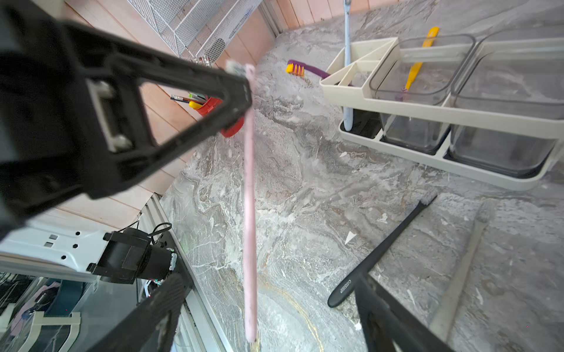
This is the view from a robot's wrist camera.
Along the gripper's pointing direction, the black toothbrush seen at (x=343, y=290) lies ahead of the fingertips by 0.097 meters.
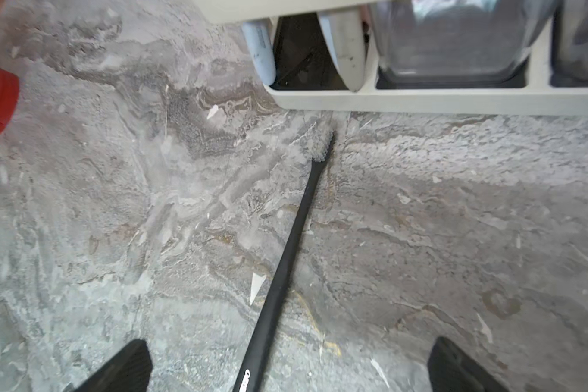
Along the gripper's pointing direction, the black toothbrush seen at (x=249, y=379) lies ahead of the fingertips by 0.046 meters.
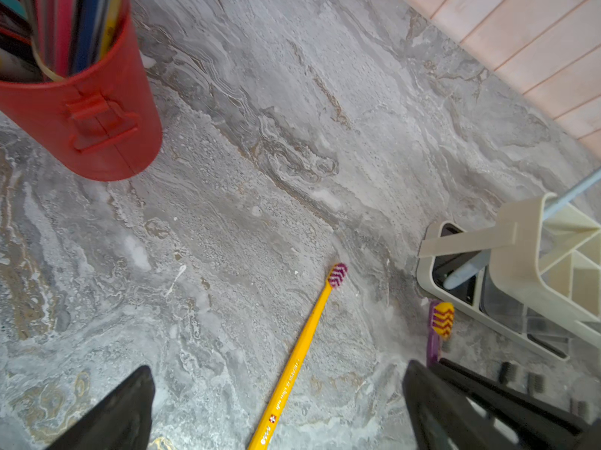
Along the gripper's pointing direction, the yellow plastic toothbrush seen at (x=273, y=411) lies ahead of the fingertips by 0.066 meters.
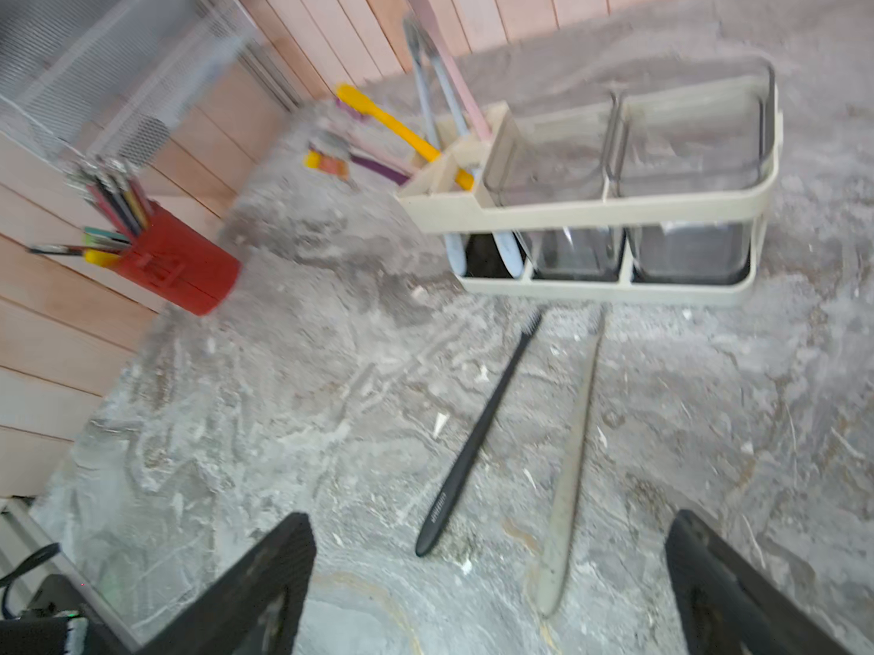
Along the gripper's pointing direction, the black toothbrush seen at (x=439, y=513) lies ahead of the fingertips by 0.129 meters.
